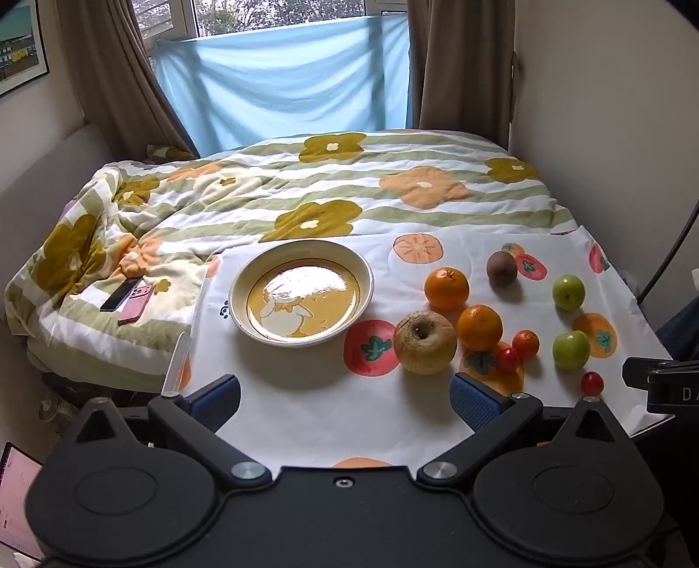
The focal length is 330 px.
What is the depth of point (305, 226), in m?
0.882
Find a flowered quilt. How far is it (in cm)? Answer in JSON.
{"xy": [158, 223], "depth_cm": 100.4}
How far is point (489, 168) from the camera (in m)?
1.083
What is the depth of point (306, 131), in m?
1.555
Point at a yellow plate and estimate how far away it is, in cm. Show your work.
Location: (299, 292)
Opposite edges: (231, 307), (373, 279)
Size in the image = √((373 − 231)² + (307 − 279)²) = 145 px
Physical size ≈ 19.7 cm
Distance from the camera = focal length × physical size / size in the image = 330 × 19.7 / 145 = 44.8 cm
